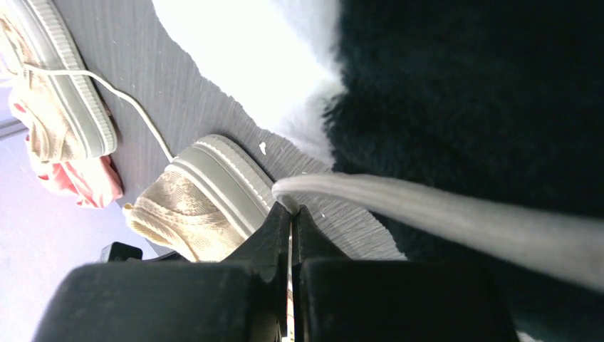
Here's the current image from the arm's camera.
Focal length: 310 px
How much further from the lens than pixel (x=193, y=182) is pixel (x=40, y=132)? Measure in centimetres. -> By about 14.7cm.
Say how far pixel (x=25, y=75) is from pixel (x=193, y=182). Measure in centimetres. -> Somewhere around 29.0cm.
Tell me how far into the scene pixel (x=199, y=209) sits, measured from the camera. Measure in centimetres. -> Estimated at 20.4cm.
Which has the lower depth value, pixel (x=25, y=75) or pixel (x=263, y=159)? -> Pixel (x=263, y=159) is the nearer one.
